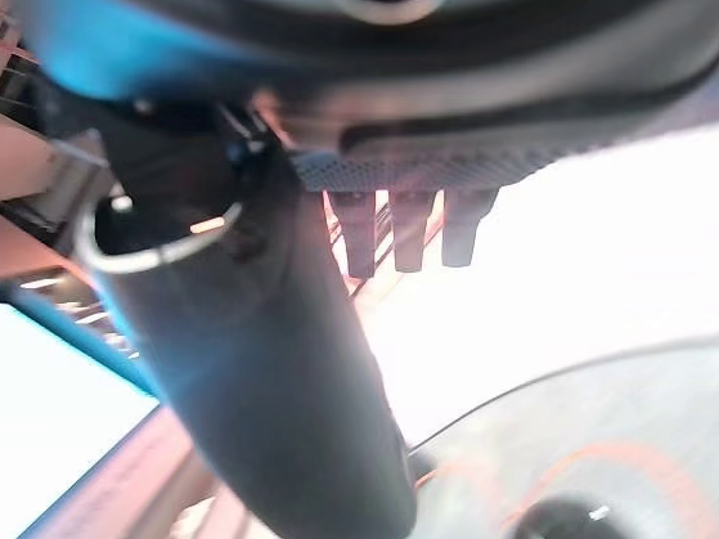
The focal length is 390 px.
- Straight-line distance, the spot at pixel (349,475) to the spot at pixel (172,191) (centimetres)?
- approx. 6.8 cm
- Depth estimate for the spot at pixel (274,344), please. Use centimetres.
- approx. 6.8 cm
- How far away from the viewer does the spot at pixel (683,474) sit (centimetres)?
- approx. 16.7 cm
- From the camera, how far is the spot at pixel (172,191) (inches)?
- approx. 2.5 in
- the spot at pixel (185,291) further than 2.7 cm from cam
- yes
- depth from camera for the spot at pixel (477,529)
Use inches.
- approx. 10.8 in
